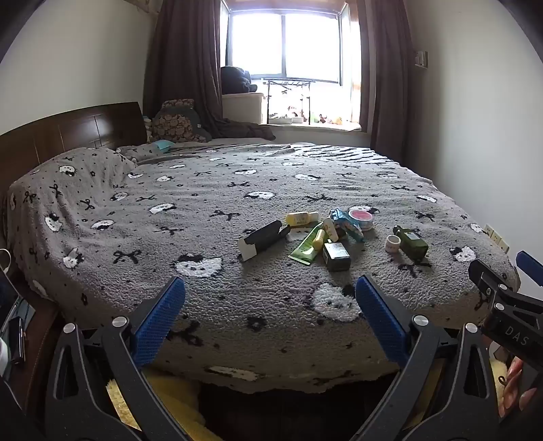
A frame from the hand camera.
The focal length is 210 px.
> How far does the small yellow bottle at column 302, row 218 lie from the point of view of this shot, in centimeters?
About 48.6 centimeters
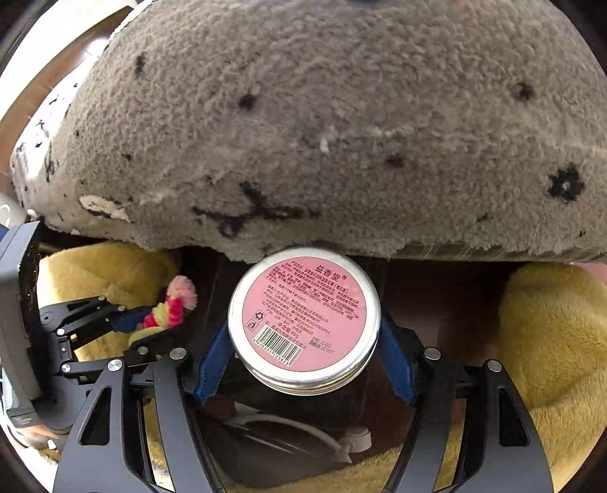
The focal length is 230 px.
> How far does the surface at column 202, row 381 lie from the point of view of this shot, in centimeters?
About 6.6 centimeters
